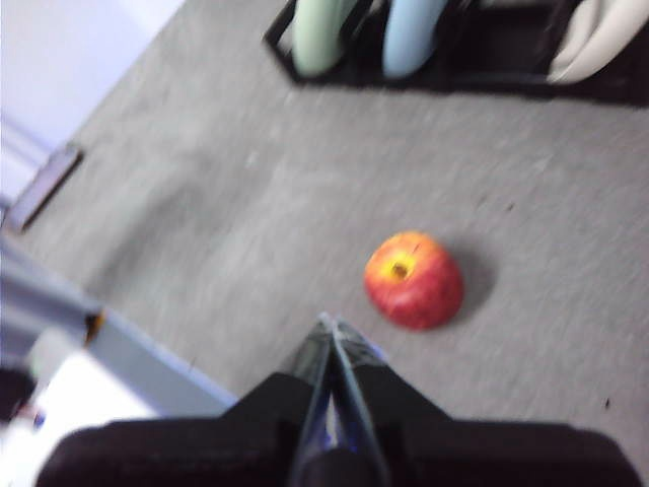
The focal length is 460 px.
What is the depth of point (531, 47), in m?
0.455
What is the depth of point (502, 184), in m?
0.403
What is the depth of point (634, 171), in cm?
35.9
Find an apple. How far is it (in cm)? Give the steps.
Position in the image: (415, 279)
Edge pixels: (379, 246), (450, 318)
Apparent size = √((450 - 379)² + (318 - 246)²) = 101 px
Physical size ≈ 7.5 cm
Depth = focal length · physical size / apparent size = 460 · 7.5 / 101 = 34.2 cm
